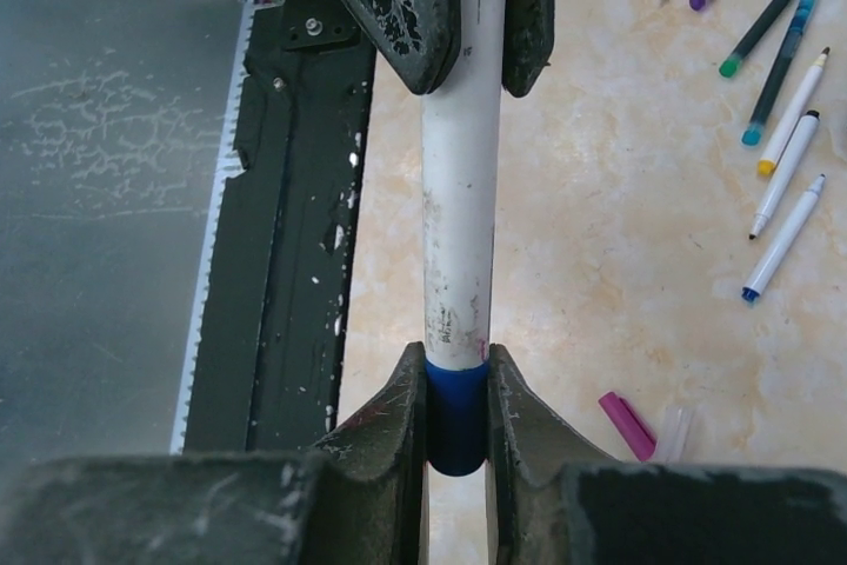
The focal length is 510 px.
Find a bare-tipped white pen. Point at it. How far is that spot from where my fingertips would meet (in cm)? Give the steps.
Where the fingertips would meet: pixel (463, 356), depth ≈ 14.9 cm
Bare-tipped white pen: pixel (797, 218), depth ≈ 28.9 cm
Ahead = object depth − fingertip depth = 28.9 − 14.9 = 14.0 cm
Right of the fingertips ≈ 18.7 cm
Down from the fingertips ≈ -5.9 cm
Total distance = √(ahead² + right² + down²) = √(14.0² + 18.7² + (-5.9)²) = 24.1 cm
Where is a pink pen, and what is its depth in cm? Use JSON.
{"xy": [637, 434], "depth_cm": 28.6}
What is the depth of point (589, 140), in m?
0.339
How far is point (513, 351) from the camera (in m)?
0.324
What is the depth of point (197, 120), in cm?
42.8
